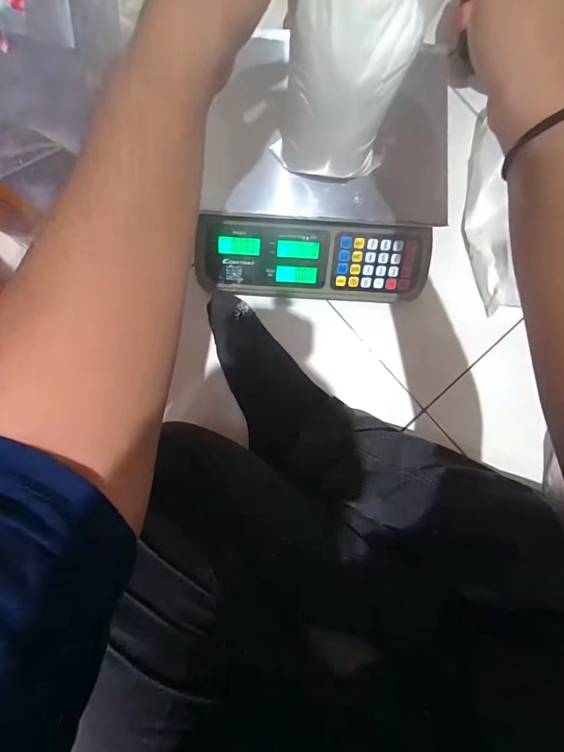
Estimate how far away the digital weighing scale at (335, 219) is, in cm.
45.5
